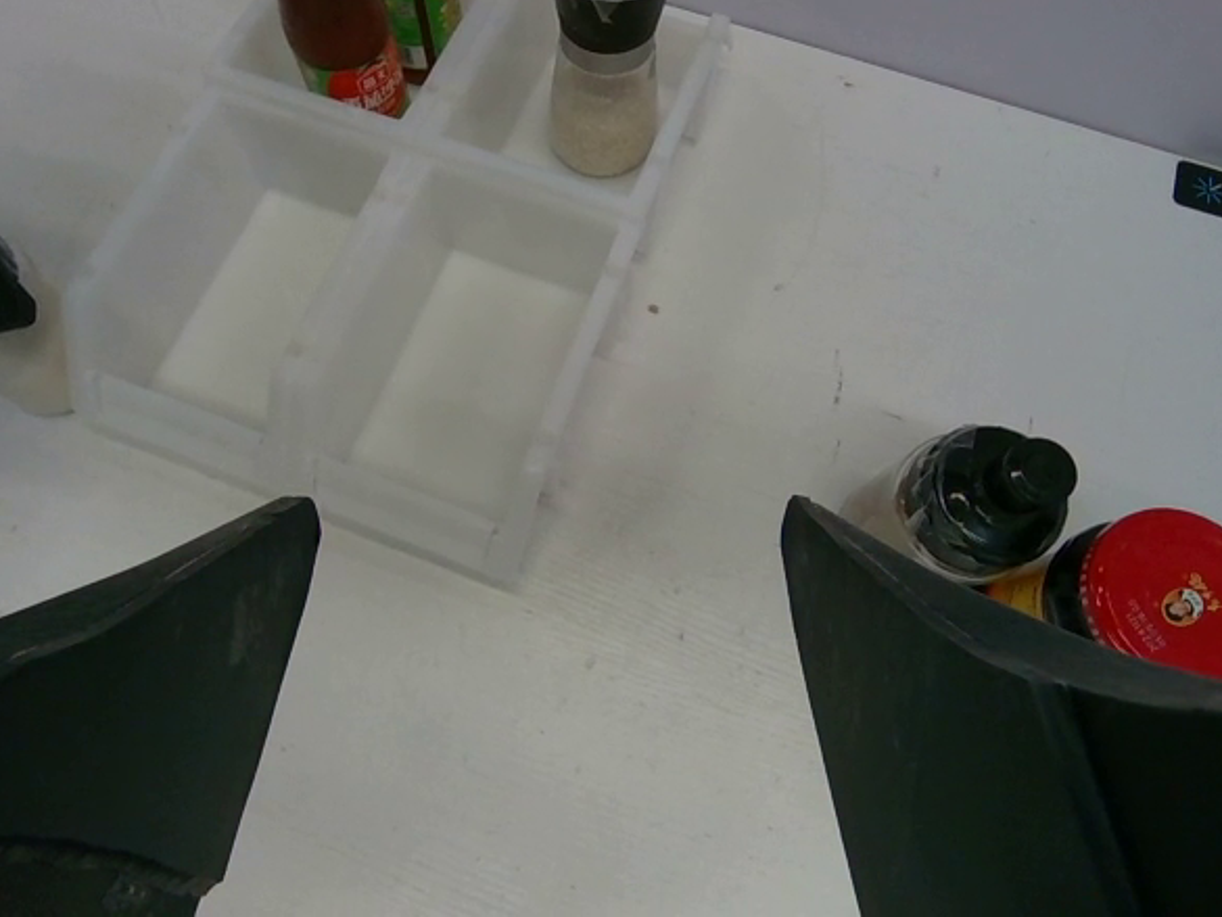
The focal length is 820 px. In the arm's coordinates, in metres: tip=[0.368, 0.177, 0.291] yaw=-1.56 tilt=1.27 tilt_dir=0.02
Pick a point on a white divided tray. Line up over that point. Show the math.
White divided tray: pixel (404, 489)
Spot straight below the gripper: (572, 670)
Offset right in the picture ≈ -0.079 m
Offset up in the picture ≈ 0.078 m
Picture right, in the arm's axes = (cos(yaw), sin(yaw)) = (cos(-1.56), sin(-1.56)) = (0.011, -1.000)
Picture up, in the arm's axes = (-sin(yaw), cos(yaw)) = (1.000, 0.011)
Move = offset right * picture right + offset up * picture up = -0.079 * (0.011, -1.000) + 0.078 * (1.000, 0.011) = (0.077, 0.080) m
Goal = tip + move = (0.368, 0.177) + (0.077, 0.080) = (0.445, 0.257) m
Distance to move = sqrt(0.077^2 + 0.080^2) = 0.111 m
Lined up before moving (within 0.02 m)? 0.111 >= 0.02, so no
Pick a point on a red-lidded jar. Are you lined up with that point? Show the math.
Red-lidded jar: pixel (1166, 594)
Spot straight below the gripper: (572, 670)
Offset right in the picture ≈ 0.210 m
Offset up in the picture ≈ 0.015 m
Picture right, in the arm's axes = (cos(yaw), sin(yaw)) = (cos(-1.56), sin(-1.56)) = (0.011, -1.000)
Picture up, in the arm's axes = (-sin(yaw), cos(yaw)) = (1.000, 0.011)
Move = offset right * picture right + offset up * picture up = 0.210 * (0.011, -1.000) + 0.015 * (1.000, 0.011) = (0.017, -0.210) m
Goal = tip + move = (0.368, 0.177) + (0.017, -0.210) = (0.385, -0.033) m
Distance to move = sqrt(0.017^2 + (-0.210)^2) = 0.211 m
Lined up (within 0.02 m)? 0.211 >= 0.02, so no
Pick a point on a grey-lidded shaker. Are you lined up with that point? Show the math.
Grey-lidded shaker: pixel (606, 51)
Spot straight below the gripper: (572, 670)
Offset right in the picture ≈ 0.015 m
Offset up in the picture ≈ 0.287 m
Picture right, in the arm's axes = (cos(yaw), sin(yaw)) = (cos(-1.56), sin(-1.56)) = (0.011, -1.000)
Picture up, in the arm's axes = (-sin(yaw), cos(yaw)) = (1.000, 0.011)
Move = offset right * picture right + offset up * picture up = 0.015 * (0.011, -1.000) + 0.287 * (1.000, 0.011) = (0.287, -0.012) m
Goal = tip + move = (0.368, 0.177) + (0.287, -0.012) = (0.655, 0.165) m
Distance to move = sqrt(0.287^2 + (-0.012)^2) = 0.287 m
Lined up (within 0.02 m)? 0.287 >= 0.02, so no
